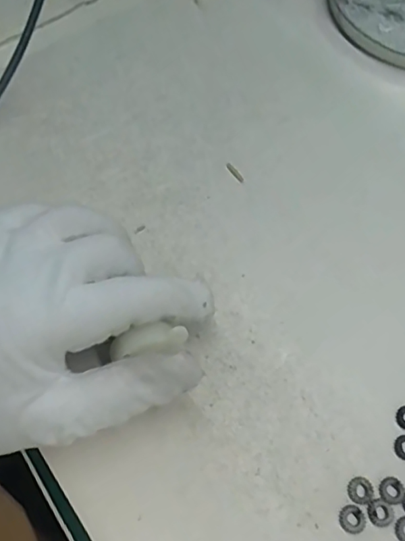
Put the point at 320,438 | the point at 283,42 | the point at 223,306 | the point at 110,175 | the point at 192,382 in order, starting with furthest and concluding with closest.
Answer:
the point at 283,42 → the point at 110,175 → the point at 223,306 → the point at 320,438 → the point at 192,382

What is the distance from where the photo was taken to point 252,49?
322 mm

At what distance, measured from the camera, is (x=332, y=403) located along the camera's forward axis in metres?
0.234

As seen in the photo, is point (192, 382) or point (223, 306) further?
point (223, 306)

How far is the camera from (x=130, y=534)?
21.2cm

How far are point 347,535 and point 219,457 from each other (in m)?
0.060

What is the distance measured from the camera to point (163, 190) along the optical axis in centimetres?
27.8

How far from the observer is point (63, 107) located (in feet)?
0.983

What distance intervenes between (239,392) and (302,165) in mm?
134

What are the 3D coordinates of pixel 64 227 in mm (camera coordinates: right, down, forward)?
(-60, -18, 221)

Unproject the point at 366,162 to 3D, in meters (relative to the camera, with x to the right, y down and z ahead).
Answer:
(0.093, -0.062, 0.290)

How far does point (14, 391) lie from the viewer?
0.628 ft

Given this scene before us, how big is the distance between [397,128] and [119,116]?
163mm

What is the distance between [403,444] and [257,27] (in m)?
0.262

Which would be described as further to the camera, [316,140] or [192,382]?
[316,140]

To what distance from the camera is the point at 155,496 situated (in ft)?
0.707

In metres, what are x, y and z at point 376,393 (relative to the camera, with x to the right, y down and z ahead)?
(0.080, 0.057, 0.236)

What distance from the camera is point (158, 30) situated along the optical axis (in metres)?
0.328

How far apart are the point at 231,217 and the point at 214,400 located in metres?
0.098

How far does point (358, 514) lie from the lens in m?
0.214

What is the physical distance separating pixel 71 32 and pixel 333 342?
251mm

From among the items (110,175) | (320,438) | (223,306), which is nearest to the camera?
(320,438)

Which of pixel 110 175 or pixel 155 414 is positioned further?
pixel 110 175
